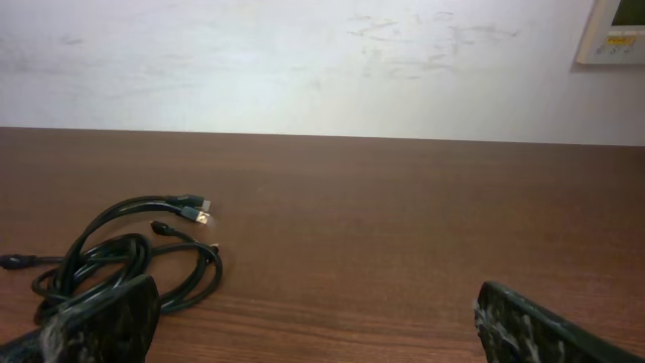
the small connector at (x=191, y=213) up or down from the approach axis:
Down.
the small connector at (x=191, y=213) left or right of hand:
Left.
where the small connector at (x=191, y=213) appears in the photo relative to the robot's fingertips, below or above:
Above.
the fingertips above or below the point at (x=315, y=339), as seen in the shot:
Above.
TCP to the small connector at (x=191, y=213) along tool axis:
27 cm.
